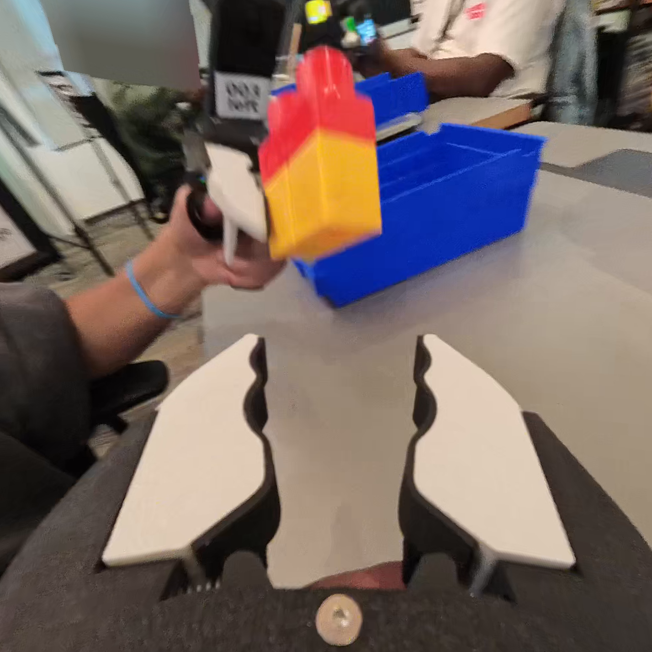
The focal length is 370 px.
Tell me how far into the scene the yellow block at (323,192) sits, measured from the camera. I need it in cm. 17 cm.
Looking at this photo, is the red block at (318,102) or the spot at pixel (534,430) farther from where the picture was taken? The red block at (318,102).
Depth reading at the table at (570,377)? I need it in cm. 28 cm.
